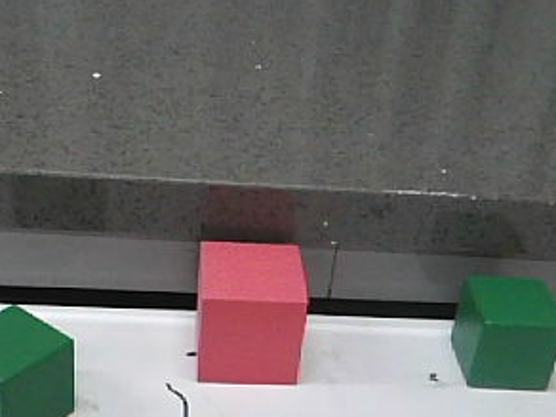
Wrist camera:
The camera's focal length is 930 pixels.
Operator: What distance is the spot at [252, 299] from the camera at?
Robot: 20.0 inches
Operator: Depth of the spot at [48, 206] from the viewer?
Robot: 21.7 inches
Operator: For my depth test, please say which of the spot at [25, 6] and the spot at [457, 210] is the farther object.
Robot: The spot at [25, 6]
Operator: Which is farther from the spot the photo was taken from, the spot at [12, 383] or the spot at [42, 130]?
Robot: The spot at [42, 130]
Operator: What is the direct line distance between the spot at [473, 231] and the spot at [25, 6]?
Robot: 16.8 inches
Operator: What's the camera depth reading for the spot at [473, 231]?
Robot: 22.8 inches
